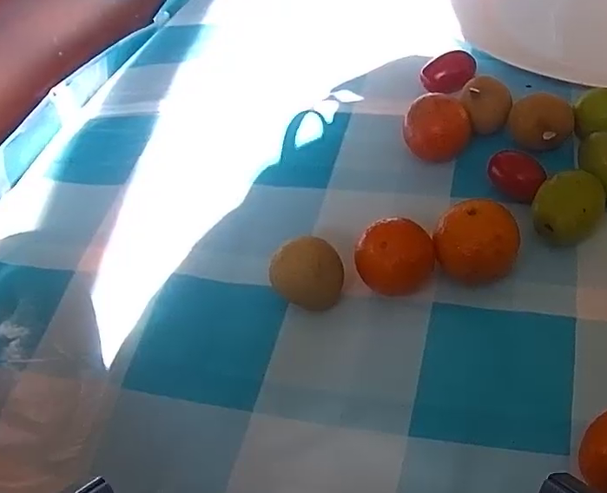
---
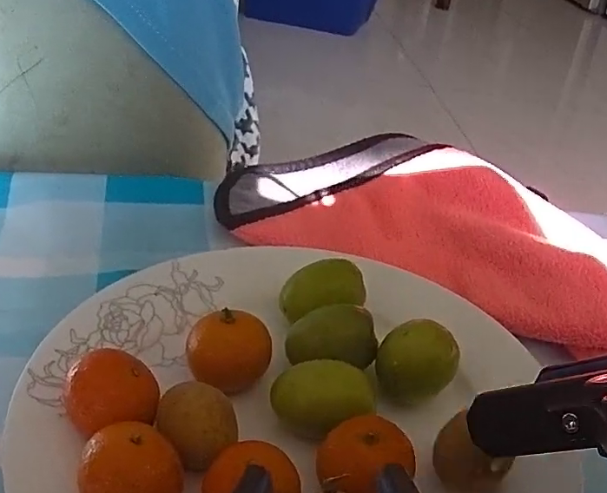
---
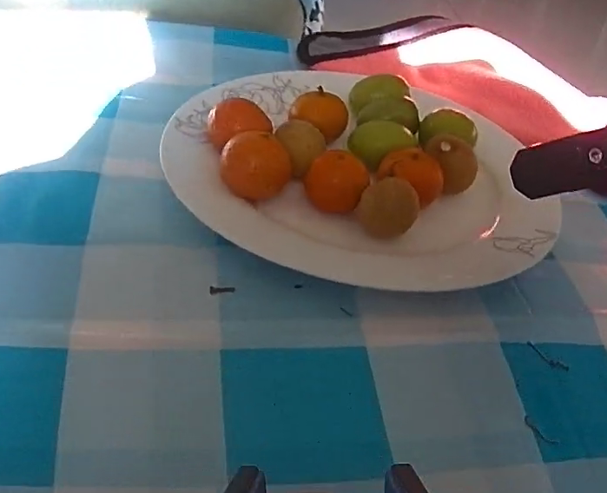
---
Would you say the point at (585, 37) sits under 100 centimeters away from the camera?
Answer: Nope.
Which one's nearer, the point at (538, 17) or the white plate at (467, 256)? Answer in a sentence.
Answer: Comparing how far the point at (538, 17) and the white plate at (467, 256) are from the camera, the nearer is the white plate at (467, 256).
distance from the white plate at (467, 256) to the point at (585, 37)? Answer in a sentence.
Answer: The straight-line distance between the white plate at (467, 256) and the point at (585, 37) is 183.3 centimeters.
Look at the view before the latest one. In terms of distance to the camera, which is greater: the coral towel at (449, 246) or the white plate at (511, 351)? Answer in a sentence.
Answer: Of the coral towel at (449, 246) and the white plate at (511, 351), the more remote from the camera is the coral towel.
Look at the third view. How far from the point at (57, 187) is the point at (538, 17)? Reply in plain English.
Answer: Straight-line distance, the point at (538, 17) to the point at (57, 187): 186.7 centimeters.
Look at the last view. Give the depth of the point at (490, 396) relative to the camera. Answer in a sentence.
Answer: Seen from the camera, the point at (490, 396) lies at a depth of 23.2 centimeters.
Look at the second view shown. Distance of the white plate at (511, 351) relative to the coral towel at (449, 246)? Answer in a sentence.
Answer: The coral towel at (449, 246) and the white plate at (511, 351) sit about 7.5 centimeters from each other.
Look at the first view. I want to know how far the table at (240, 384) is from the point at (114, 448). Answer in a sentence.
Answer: The distance separating the table at (240, 384) and the point at (114, 448) is roughly 5.3 centimeters.
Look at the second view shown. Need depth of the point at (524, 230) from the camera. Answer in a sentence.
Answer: Along the camera's viewing axis, the point at (524, 230) is 31.8 centimeters out.
